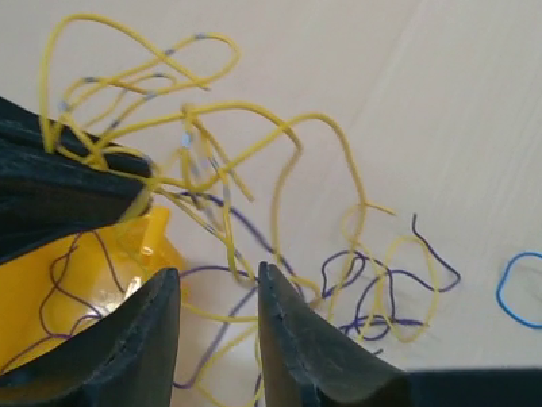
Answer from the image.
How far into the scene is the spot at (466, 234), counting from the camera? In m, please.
Roughly 0.361 m from the viewpoint.
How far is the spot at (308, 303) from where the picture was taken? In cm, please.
Roughly 35.5 cm from the viewpoint.
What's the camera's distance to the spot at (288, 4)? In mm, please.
Roughly 475 mm from the viewpoint.
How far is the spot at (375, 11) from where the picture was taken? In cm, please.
Estimated at 45.8 cm.
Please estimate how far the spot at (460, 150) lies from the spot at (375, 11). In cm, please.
Roughly 15.0 cm.
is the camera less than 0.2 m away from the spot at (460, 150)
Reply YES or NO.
NO.
